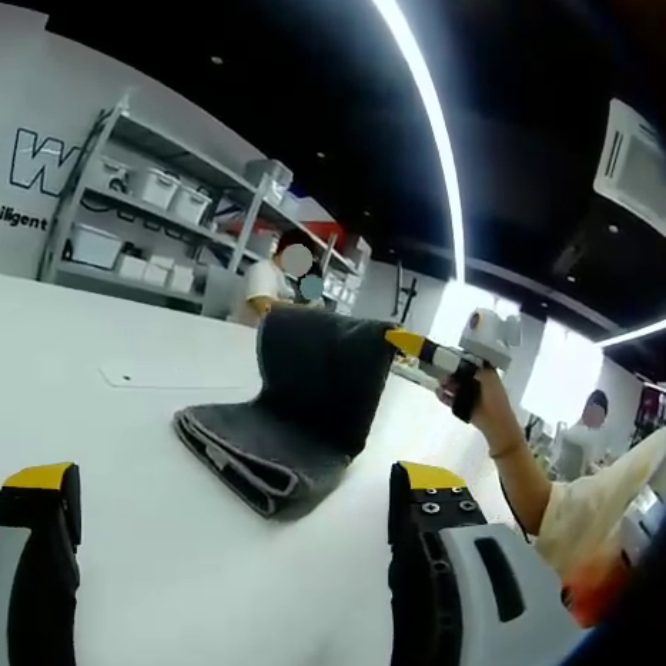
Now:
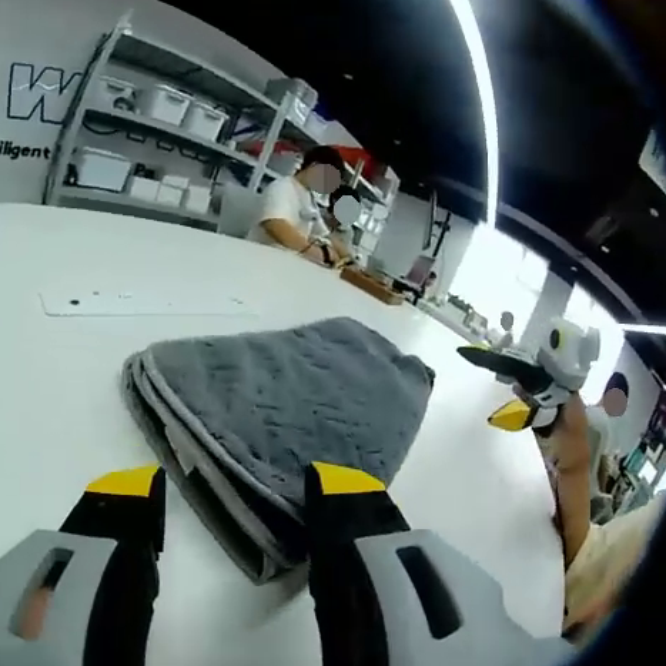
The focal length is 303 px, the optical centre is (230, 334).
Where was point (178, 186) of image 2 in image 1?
[164, 266]
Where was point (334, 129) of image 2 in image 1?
[307, 205]
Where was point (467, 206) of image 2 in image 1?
[436, 265]
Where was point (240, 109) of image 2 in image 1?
[221, 190]
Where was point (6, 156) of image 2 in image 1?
[6, 222]
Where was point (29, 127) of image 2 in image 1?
[29, 196]
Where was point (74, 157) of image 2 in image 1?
[72, 233]
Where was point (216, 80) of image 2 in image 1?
[201, 164]
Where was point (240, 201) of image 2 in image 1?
[222, 282]
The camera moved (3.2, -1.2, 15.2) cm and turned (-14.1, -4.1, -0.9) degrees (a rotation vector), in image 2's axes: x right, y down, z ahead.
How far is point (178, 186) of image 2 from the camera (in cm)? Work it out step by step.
Match in image 1: (164, 266)
Lens distortion: too large to triangulate
Depth ≈ 220.3 cm
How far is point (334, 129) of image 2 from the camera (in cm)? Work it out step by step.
Match in image 1: (307, 205)
Lens distortion: too large to triangulate
Depth ≈ 339.7 cm
